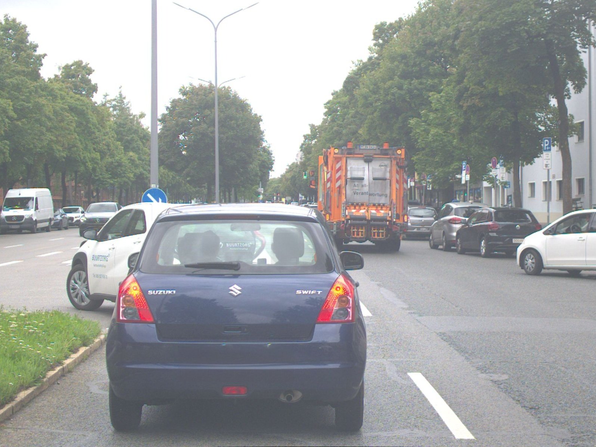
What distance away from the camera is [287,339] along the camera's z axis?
7905 millimetres

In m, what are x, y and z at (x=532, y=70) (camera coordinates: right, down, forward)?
(6.99, -4.52, 38.04)

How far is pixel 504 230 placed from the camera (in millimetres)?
35783

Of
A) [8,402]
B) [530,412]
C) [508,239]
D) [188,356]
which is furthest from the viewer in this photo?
[508,239]

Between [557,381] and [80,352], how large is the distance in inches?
171

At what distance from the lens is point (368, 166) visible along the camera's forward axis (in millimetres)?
37959

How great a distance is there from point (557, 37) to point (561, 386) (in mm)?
26647

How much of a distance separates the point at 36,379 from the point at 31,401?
51cm

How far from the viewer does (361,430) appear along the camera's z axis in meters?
8.17

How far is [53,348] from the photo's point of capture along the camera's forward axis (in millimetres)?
11073

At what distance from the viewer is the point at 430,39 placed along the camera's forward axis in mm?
61474

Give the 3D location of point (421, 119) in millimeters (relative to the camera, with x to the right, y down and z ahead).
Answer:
(5991, -4988, 61636)

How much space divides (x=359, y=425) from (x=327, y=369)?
1.65 ft

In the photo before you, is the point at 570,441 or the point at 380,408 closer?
the point at 570,441

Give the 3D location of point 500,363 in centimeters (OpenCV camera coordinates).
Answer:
(197, 135, 1238)

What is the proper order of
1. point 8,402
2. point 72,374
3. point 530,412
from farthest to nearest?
point 72,374, point 530,412, point 8,402

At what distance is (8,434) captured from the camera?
8.33m

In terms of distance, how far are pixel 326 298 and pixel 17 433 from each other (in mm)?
2244

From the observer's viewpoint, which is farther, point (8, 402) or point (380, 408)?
point (380, 408)

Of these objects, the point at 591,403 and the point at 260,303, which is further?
the point at 591,403

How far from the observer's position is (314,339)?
7.93m

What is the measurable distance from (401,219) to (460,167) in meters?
18.5

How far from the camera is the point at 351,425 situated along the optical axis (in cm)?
819
